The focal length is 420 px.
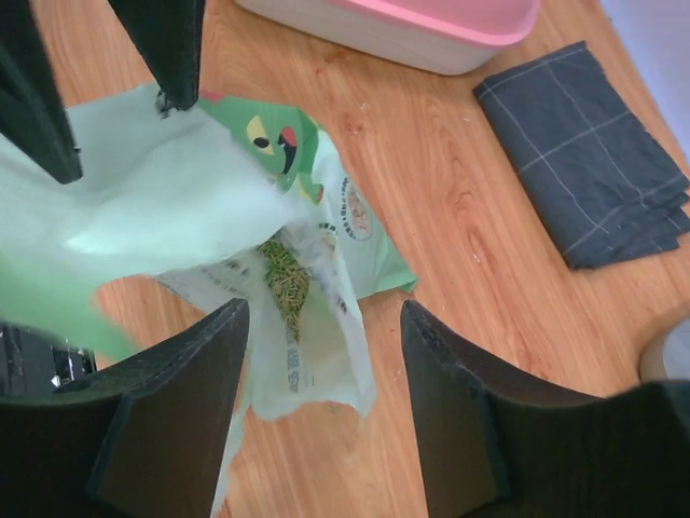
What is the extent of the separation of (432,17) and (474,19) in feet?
0.130

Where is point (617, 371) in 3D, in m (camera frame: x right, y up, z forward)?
(0.280, -0.117, 0.421)

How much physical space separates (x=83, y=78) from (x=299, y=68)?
20.6 centimetres

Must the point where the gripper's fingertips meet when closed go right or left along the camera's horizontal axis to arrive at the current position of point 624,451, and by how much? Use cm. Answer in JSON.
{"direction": "right", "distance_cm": 3.3}

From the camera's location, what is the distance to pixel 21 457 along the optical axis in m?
0.050

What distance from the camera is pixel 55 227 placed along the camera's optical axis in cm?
16.8

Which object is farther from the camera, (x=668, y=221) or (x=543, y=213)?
(x=668, y=221)

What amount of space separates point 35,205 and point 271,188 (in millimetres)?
103

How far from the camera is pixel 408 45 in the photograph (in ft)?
1.411

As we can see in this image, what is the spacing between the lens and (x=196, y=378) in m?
0.098

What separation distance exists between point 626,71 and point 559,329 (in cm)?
39.0

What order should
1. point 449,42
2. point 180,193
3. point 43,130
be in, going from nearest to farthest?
point 43,130
point 180,193
point 449,42

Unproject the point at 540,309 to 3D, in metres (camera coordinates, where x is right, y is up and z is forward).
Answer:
(0.201, -0.054, 0.422)

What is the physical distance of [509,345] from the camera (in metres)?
0.403

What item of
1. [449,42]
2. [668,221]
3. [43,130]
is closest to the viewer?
[43,130]

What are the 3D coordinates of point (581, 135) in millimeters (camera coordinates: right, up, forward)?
(271, 137, 470)

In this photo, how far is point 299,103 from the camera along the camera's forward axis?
42.9 centimetres

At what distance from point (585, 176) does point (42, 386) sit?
0.541 m

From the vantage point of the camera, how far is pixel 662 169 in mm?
476

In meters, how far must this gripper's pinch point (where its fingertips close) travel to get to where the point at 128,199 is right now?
0.095

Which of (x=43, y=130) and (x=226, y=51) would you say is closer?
(x=43, y=130)

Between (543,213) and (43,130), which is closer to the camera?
(43,130)

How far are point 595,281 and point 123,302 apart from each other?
0.463 meters

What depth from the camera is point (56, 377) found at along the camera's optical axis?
31.1cm

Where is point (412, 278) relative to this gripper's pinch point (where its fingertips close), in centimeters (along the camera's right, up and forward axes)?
(7.1, -0.1, 23.5)

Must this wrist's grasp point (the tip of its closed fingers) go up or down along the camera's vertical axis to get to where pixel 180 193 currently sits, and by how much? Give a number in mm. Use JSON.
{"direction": "up", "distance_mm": 45}

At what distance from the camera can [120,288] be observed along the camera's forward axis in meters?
0.339
